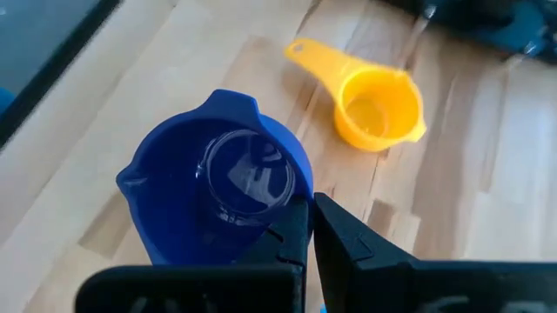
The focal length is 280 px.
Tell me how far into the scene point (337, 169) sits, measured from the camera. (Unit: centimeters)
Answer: roughly 25.8 cm
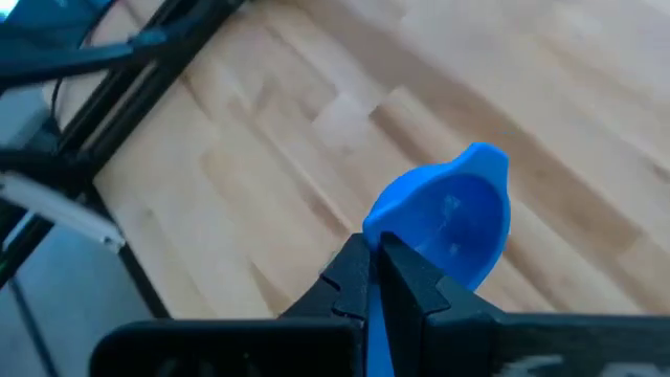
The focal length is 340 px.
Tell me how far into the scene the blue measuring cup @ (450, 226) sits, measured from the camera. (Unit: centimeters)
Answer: roughly 13.5 cm
